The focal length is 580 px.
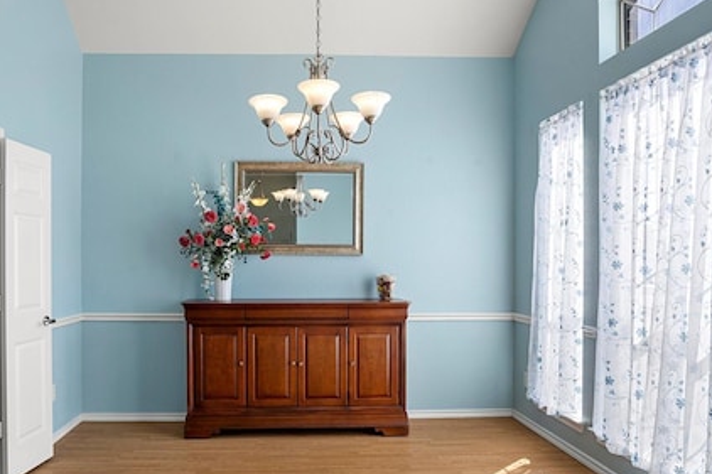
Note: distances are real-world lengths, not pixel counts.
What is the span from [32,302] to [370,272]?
265 cm

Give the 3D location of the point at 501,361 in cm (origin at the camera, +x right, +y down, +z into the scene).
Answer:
(125, 110, 514)

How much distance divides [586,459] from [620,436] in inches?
24.6

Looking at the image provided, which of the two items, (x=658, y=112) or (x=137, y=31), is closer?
(x=658, y=112)

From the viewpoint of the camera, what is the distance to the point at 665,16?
11.4 feet

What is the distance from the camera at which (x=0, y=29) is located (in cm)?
333

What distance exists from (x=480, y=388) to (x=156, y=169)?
3.36 meters

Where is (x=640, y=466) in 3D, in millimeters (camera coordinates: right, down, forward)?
(1473, 1206, 3130)

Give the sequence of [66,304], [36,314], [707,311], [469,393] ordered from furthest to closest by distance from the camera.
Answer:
[469,393] > [66,304] > [36,314] > [707,311]

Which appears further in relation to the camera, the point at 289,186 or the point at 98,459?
the point at 289,186

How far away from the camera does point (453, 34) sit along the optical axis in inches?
198

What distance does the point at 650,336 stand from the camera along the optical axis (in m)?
3.07

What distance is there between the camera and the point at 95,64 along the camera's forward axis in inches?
187

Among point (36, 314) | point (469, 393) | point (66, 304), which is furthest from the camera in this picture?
point (469, 393)

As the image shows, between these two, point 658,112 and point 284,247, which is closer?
point 658,112

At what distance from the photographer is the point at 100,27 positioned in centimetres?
460

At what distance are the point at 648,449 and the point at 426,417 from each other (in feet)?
6.95

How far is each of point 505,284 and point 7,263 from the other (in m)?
3.89

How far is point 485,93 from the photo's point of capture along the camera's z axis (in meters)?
5.21

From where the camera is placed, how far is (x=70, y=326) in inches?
171

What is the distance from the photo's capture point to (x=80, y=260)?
4617 mm

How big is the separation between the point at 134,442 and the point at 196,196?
202 cm

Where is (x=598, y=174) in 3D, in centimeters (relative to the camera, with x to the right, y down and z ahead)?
(150, -38, 384)
